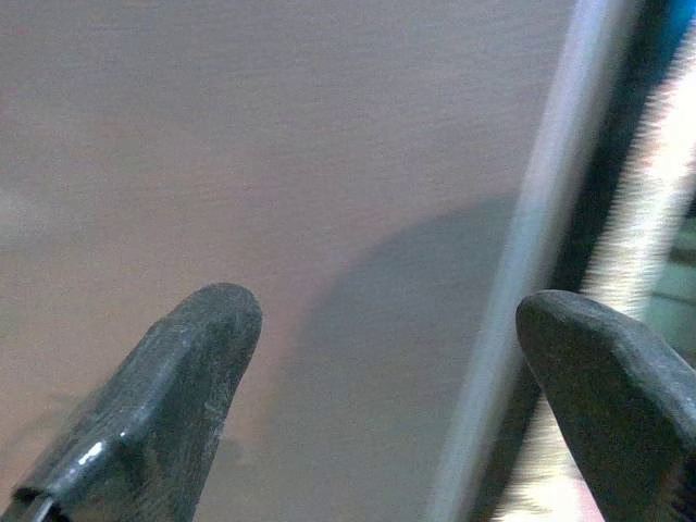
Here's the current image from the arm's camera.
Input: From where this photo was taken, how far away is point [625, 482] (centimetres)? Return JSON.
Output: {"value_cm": 6.6}
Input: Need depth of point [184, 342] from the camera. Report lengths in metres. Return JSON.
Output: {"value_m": 0.069}
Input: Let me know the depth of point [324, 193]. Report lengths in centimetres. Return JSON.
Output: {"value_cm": 16.3}
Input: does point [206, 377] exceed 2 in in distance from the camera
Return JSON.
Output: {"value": true}
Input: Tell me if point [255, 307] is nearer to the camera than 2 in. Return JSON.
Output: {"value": false}
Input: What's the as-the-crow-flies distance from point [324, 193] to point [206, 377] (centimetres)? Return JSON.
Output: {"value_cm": 10.2}
